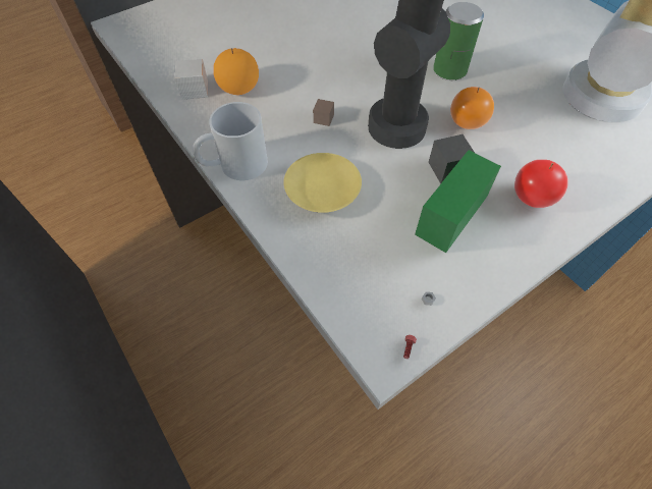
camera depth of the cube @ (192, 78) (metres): 0.829
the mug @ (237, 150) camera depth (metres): 0.698
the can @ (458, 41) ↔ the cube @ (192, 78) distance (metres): 0.479
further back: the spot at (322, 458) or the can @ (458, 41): spot at (322, 458)
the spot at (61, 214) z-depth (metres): 1.669
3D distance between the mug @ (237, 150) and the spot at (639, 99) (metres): 0.700
